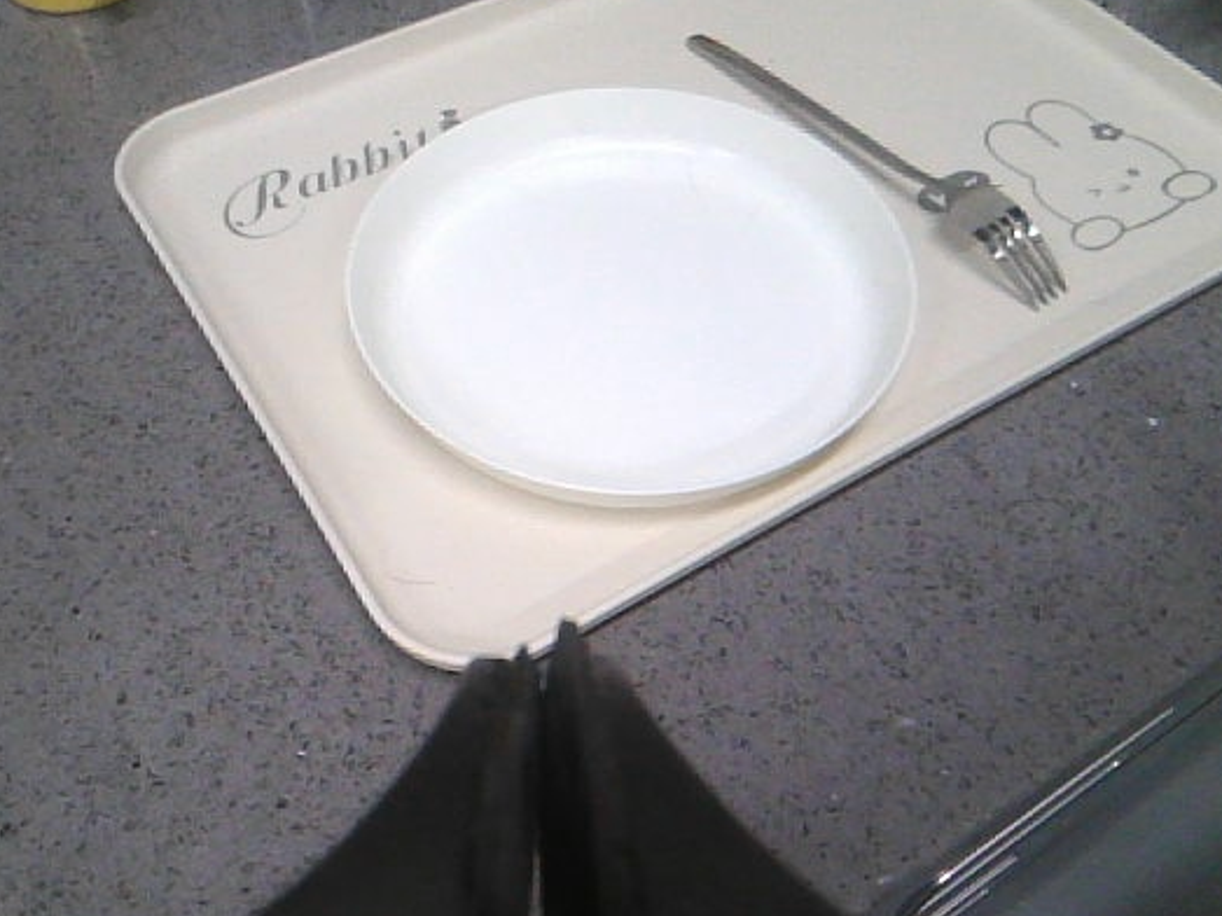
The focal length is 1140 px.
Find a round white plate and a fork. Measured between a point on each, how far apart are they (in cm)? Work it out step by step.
Round white plate: at (627, 295), depth ~ 38.7 cm
Fork: at (970, 202), depth ~ 40.3 cm
Gap in the image plane ~ 12.6 cm
Depth gap = 40.3 - 38.7 = 1.6 cm
Straight-line distance = sqrt(gap in the image plane**2 + depth gap**2) = sqrt(12.6**2 + 1.6**2) = 12.7 cm
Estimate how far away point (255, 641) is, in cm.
31.8
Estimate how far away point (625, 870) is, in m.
0.08
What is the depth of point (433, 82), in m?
0.46
